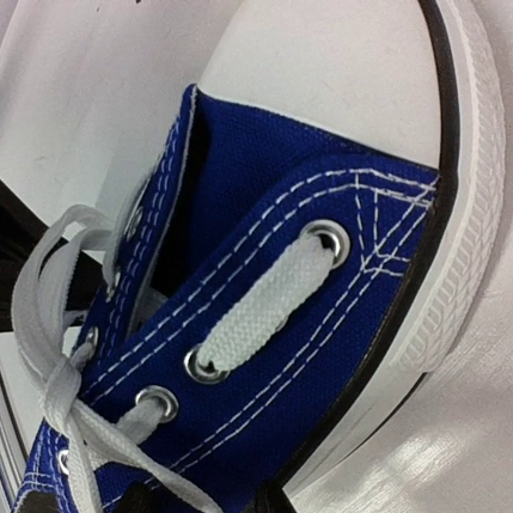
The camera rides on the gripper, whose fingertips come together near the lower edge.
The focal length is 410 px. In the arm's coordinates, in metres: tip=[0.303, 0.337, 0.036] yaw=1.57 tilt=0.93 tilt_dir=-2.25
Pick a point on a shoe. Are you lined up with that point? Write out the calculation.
Shoe: at (297, 260)
Where the gripper would land if lowered straight down: (213, 494)
Offset right in the image ≈ 0.029 m
Offset up in the image ≈ 0.055 m
Image right, in the arm's axes = (cos(yaw), sin(yaw)) = (cos(1.57), sin(1.57)) = (0.001, 1.000)
Image up, in the arm's axes = (-sin(yaw), cos(yaw)) = (-1.000, 0.001)
Move = offset right × image right + offset up × image up = 0.029 × (0.001, 1.000) + 0.055 × (-1.000, 0.001) = (-0.055, 0.029) m
Target = tip + move = (0.303, 0.337) + (-0.055, 0.029) = (0.248, 0.366) m
Length of the move = √((-0.055)² + 0.029²) = 0.062 m
Lined up (within 0.02 m)? 0.062 ≥ 0.02, so no
